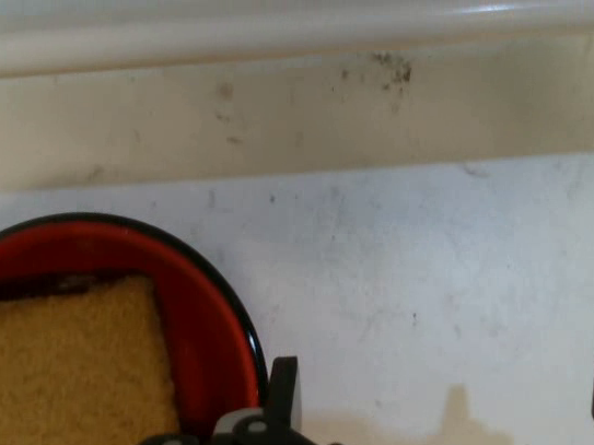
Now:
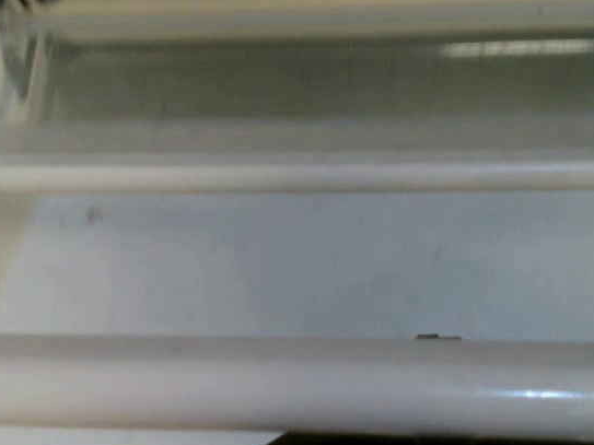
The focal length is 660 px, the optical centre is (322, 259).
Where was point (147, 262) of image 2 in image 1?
out of view
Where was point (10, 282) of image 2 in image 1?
out of view
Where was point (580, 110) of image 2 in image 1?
out of view
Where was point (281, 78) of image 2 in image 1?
out of view
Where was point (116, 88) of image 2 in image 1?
out of view
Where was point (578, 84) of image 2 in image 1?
out of view
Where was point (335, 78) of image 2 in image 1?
out of view
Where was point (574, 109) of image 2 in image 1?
out of view
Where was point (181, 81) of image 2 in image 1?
out of view
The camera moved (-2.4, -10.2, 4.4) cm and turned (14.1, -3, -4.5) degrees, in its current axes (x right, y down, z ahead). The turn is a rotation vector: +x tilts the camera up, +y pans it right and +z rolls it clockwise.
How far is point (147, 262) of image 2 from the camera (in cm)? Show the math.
Match in image 1: out of view, so can't triangulate
Estimated depth ≈ 35.4 cm
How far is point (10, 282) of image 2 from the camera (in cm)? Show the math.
Match in image 1: out of view, so can't triangulate
Estimated depth ≈ 35.8 cm
